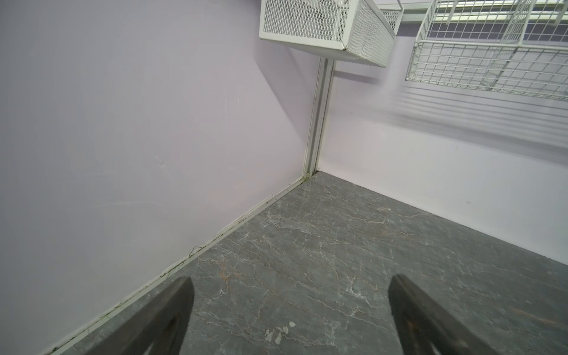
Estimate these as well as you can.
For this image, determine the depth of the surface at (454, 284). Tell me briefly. Depth: 31.0 cm.
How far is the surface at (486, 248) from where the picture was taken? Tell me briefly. About 39.2 cm from the camera.
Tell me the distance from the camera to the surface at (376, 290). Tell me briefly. Roughly 28.5 cm from the viewpoint.
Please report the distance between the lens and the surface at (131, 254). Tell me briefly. About 27.5 cm from the camera.
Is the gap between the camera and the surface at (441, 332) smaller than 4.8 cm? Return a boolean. False
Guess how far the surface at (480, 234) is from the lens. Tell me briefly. Estimated at 42.7 cm.
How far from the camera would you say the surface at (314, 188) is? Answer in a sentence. Its depth is about 52.3 cm.
